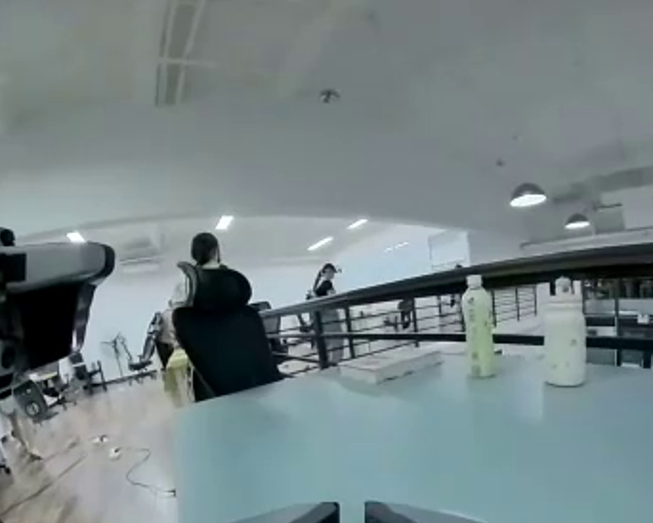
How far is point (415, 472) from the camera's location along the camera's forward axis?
243 mm

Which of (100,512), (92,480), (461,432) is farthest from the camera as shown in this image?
(92,480)

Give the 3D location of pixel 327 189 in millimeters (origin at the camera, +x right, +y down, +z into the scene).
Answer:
(8, -909, 3793)

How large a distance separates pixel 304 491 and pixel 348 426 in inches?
6.72

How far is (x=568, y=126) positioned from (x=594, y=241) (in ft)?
10.49

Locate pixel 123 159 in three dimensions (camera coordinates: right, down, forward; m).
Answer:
(-1.981, -1.122, 2.675)

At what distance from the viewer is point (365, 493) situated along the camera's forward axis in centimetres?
22.2

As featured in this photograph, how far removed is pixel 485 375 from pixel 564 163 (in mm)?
5611

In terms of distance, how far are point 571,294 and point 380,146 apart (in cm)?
409.5

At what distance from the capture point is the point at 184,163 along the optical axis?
2.98m

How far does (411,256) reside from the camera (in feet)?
18.36

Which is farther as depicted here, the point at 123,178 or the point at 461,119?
the point at 461,119

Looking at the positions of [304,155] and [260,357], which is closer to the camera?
[260,357]

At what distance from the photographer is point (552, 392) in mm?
376

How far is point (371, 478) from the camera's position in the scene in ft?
0.81

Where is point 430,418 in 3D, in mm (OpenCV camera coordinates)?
(161, 234, 376)

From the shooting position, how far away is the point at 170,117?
2.91 metres

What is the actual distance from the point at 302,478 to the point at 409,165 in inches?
182.74

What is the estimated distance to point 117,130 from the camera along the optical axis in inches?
104.24

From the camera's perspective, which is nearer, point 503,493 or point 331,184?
point 503,493

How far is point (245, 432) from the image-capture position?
0.43 m

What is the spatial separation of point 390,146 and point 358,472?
446.8 cm

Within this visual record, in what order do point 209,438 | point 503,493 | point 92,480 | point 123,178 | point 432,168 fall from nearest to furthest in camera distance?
point 503,493 → point 209,438 → point 92,480 → point 123,178 → point 432,168
